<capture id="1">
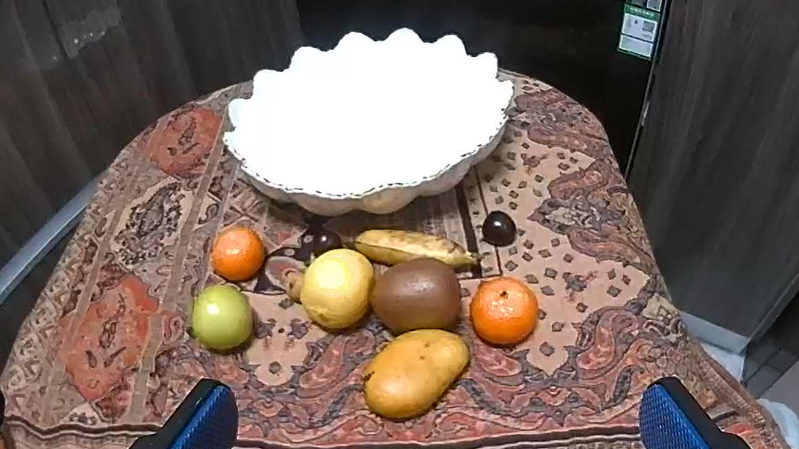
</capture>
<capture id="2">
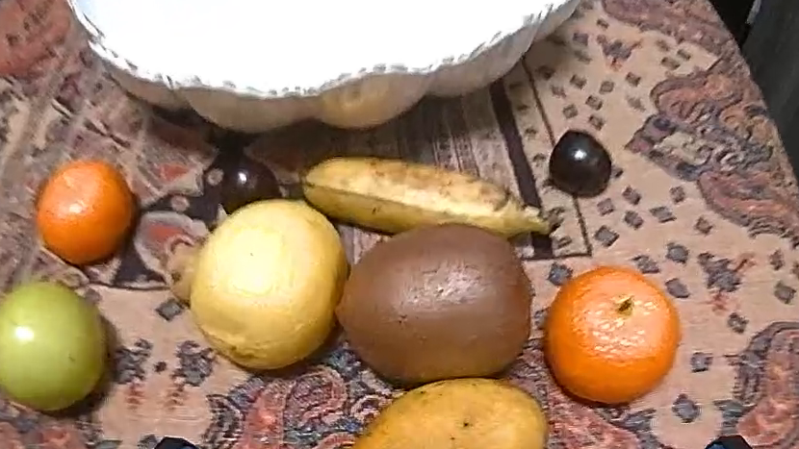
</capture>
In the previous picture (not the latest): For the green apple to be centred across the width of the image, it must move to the right.
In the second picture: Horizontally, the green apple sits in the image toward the left.
